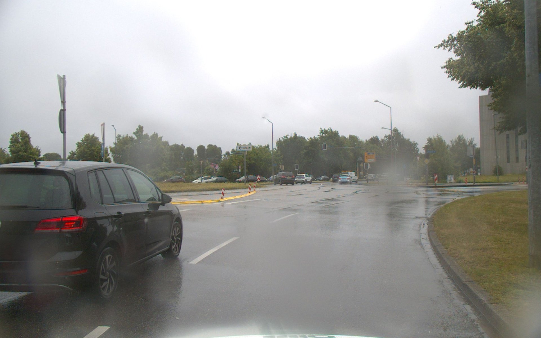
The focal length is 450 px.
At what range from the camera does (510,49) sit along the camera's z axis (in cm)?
1164

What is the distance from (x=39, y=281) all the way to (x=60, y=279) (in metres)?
0.19

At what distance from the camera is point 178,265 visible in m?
7.34

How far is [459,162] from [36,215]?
204 feet

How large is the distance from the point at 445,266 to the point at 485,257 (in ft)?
2.06

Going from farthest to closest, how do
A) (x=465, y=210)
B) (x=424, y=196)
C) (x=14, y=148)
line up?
(x=14, y=148), (x=424, y=196), (x=465, y=210)

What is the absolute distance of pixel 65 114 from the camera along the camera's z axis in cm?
1161

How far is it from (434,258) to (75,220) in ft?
19.6

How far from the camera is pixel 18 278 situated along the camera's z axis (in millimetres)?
3948

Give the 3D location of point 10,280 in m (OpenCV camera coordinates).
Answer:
(-2.42, 1.00, 4.17)

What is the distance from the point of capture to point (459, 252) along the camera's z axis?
7.83m

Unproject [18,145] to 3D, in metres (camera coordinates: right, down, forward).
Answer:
(-43.58, -3.35, 77.32)

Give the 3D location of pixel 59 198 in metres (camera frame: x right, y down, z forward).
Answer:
(-2.11, 0.31, 4.47)

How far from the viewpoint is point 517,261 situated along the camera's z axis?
23.4 ft

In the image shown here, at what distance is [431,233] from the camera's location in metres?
10.4

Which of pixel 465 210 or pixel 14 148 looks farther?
pixel 14 148

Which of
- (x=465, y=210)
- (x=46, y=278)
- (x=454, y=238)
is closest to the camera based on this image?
(x=46, y=278)

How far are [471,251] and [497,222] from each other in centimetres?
513

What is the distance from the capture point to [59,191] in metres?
4.70

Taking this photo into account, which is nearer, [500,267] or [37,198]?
[37,198]

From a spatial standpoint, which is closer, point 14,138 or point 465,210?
point 465,210

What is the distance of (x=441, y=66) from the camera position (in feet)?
45.1

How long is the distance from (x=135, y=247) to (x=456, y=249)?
598 centimetres
